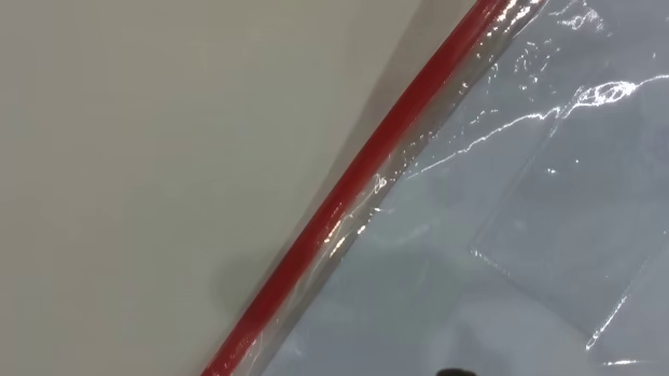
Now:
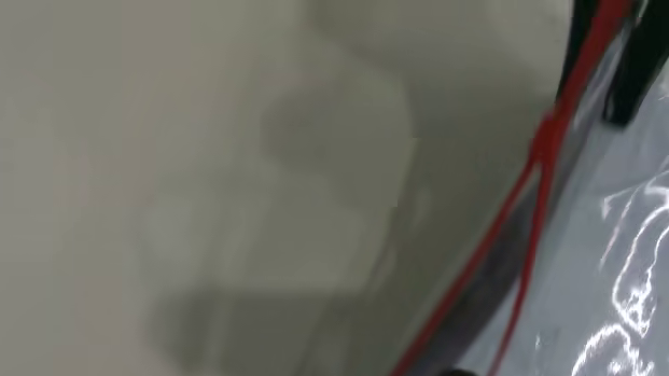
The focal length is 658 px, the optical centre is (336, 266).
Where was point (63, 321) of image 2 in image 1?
[191, 104]
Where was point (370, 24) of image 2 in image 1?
out of view
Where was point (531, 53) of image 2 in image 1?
out of view
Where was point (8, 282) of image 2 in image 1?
[147, 60]
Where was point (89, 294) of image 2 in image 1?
[218, 83]
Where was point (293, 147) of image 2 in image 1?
out of view
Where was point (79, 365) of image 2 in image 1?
[200, 147]
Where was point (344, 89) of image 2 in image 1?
out of view
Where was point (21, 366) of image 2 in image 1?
[149, 139]
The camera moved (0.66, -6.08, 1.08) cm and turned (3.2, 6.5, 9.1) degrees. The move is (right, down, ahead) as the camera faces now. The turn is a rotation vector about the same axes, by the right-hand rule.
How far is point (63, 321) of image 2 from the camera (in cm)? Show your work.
In image 1: (191, 104)
Lens distortion: small
Without the rotation = (191, 104) rotated by (-3.2, -6.5, -9.1) degrees = (91, 169)
Shift in y = 169 - 321 = -152 px
Pixels from centre = 169 - 266 = -97 px
Depth = (focal length × move down - pixels from centre × move ahead) / shift = (658 × (-6.08) - (-97) × 1.08) / (-152) = (-4000.64 - (-104.76)) / (-152) = -3895.88 / (-152) = 25.6 cm
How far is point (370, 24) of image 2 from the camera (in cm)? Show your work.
In image 1: out of view, so can't triangulate
Depth ≈ 28.9 cm
